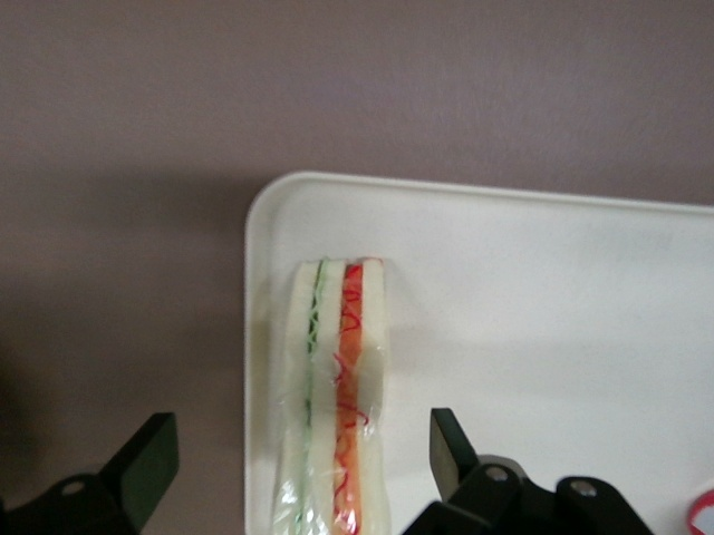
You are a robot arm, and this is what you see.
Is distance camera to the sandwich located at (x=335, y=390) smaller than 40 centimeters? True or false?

true

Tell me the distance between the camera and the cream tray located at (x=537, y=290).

25.0 centimeters

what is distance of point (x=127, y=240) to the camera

24.7 centimeters

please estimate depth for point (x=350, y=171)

23.5 centimeters

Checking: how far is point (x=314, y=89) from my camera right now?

22.5 centimeters

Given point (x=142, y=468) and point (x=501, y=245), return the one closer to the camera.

point (x=142, y=468)

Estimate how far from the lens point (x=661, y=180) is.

23.5 centimeters

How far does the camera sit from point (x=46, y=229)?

24.6 centimeters

